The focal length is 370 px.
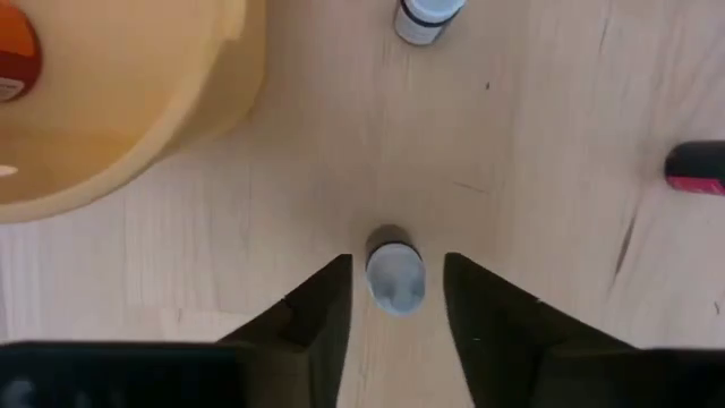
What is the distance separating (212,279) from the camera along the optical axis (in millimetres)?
138

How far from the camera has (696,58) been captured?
5.06 inches

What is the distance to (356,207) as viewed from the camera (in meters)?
0.134

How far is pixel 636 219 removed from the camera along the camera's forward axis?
0.137 meters

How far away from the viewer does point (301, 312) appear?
6.8 cm

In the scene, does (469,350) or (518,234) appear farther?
(518,234)

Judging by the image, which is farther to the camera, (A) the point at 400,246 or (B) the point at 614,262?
(B) the point at 614,262

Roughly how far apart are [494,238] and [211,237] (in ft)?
0.345

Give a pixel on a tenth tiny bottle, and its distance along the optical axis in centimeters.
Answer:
(394, 282), 10.3 centimeters

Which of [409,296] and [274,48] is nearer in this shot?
[409,296]

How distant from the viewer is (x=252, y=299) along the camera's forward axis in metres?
0.139

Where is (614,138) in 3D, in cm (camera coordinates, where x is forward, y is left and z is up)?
(13.2, -9.0, 2.5)

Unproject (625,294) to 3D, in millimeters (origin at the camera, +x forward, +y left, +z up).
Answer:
(141, -101, -33)

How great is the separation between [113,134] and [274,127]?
0.054 metres

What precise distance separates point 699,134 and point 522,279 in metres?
0.082

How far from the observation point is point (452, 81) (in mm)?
128

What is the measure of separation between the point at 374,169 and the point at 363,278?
0.134ft

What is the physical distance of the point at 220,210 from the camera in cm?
13.4
